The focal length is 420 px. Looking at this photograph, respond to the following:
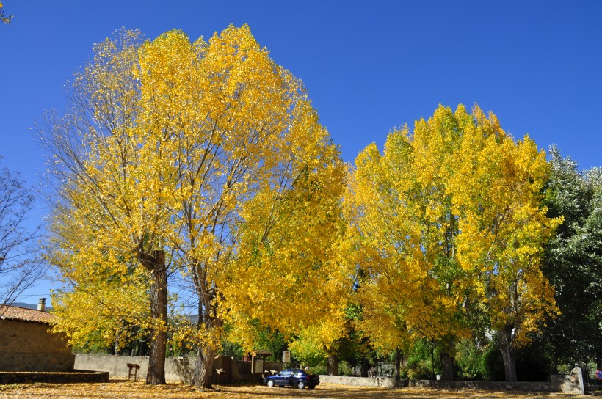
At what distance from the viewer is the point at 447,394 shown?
18391 mm

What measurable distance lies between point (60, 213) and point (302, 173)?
15773 mm

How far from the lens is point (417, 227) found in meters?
19.2

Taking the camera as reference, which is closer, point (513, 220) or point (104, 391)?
point (104, 391)

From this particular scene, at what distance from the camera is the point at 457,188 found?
1858 centimetres

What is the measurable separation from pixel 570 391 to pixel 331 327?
11.0 m

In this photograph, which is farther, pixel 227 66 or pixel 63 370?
pixel 63 370

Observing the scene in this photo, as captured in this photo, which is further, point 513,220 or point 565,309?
point 565,309

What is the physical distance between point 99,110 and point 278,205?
29.4 feet

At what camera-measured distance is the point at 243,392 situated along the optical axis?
17.5m

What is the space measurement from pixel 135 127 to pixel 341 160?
7823 mm

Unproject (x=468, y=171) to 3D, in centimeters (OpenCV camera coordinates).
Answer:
(743, -126, 1853)

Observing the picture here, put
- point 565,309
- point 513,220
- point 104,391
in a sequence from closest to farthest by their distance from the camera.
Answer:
1. point 104,391
2. point 513,220
3. point 565,309

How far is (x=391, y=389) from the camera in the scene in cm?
2241

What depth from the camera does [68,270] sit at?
18406mm

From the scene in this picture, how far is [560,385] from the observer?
1905cm

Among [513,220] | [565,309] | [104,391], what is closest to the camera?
[104,391]

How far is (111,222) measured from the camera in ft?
52.5

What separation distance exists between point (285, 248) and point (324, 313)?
285cm

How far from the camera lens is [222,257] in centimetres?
1371

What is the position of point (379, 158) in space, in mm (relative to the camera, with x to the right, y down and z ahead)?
(4592, -2413, 24234)

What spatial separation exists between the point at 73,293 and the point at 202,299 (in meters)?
5.67

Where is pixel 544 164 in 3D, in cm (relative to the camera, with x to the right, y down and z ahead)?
(1091, -156, 1867)
